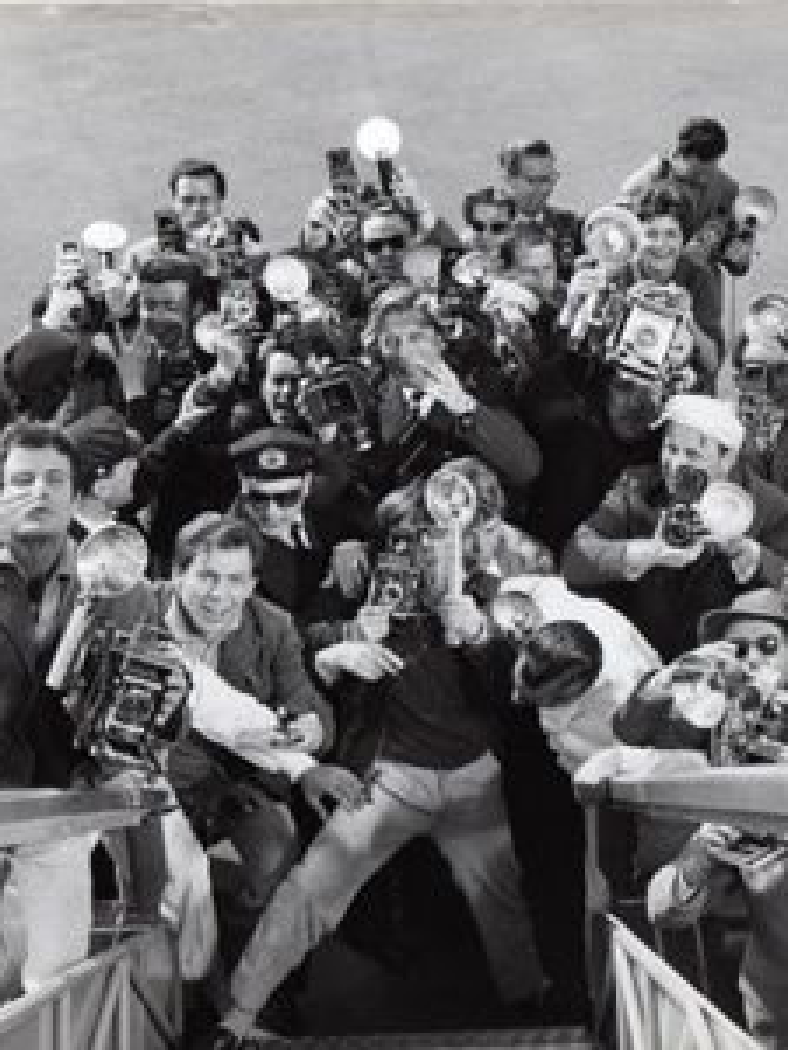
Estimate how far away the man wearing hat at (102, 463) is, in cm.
462.9
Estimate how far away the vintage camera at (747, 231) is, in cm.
482.0
